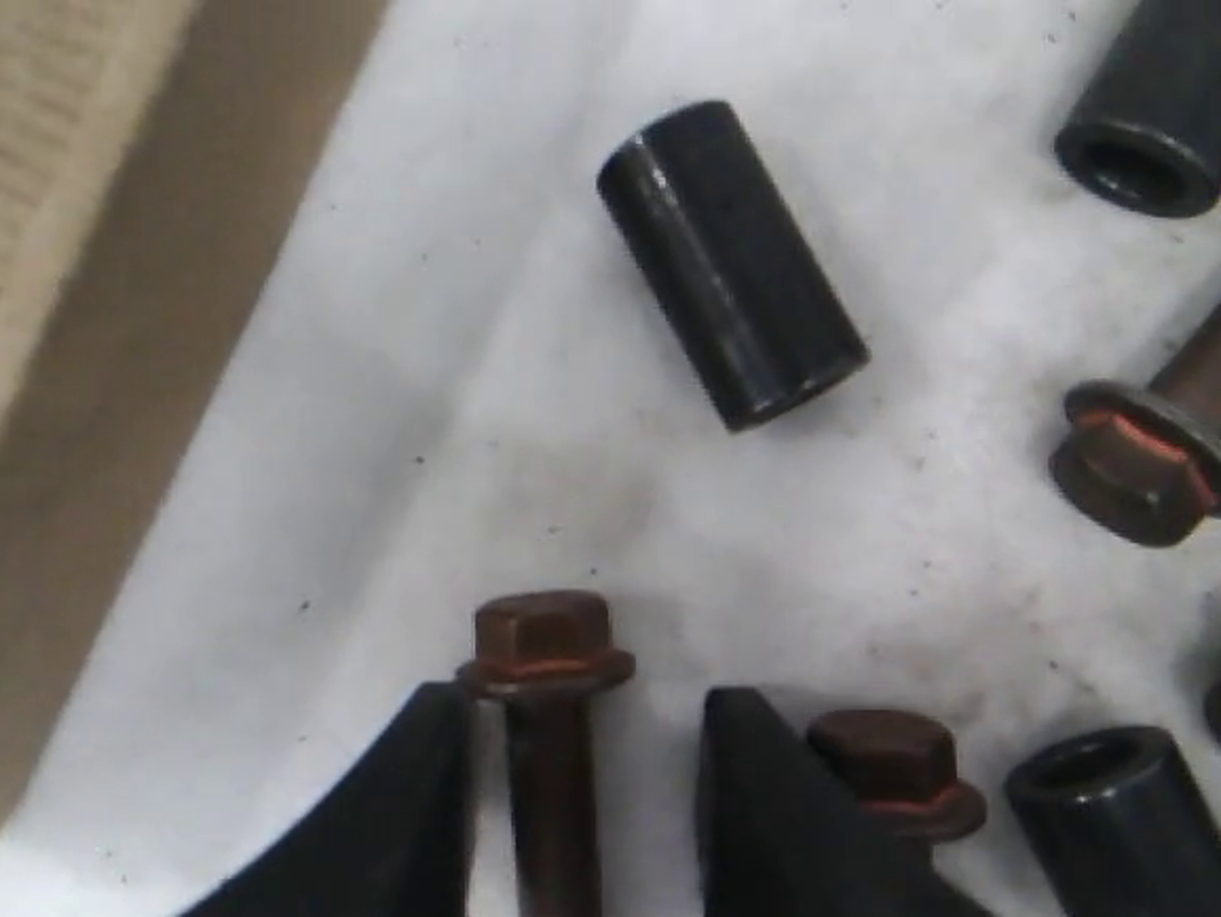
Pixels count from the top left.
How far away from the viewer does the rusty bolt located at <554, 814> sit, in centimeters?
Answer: 11.3 cm
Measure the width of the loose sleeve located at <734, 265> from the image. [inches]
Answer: 0.6 in
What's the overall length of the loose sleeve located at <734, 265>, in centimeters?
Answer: 3.5 cm
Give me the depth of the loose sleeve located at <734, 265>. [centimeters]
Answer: 11.3 cm
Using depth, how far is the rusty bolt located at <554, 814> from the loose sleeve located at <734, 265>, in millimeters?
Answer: 62 mm
